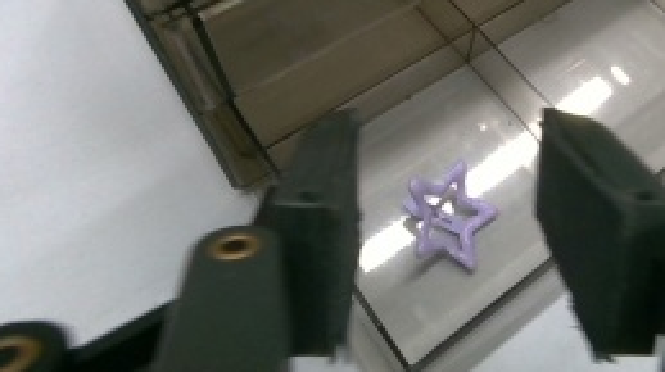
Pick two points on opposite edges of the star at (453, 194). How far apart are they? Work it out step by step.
Real size ≈ 2.8 cm
Edge pixels: (437, 253), (462, 162)
Apparent size = √((462 - 437)² + (253 - 162)²) = 94 px
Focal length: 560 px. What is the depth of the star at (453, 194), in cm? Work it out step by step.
Depth = focal length · real size / apparent size = 560 · 2.8 / 94 = 16.7 cm
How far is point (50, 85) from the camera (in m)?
0.181
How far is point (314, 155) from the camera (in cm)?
8.7
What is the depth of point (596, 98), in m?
0.180
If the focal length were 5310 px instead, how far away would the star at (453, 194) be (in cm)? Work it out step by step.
Depth = focal length · real size / apparent size = 5310 · 2.8 / 94 = 158.2 cm
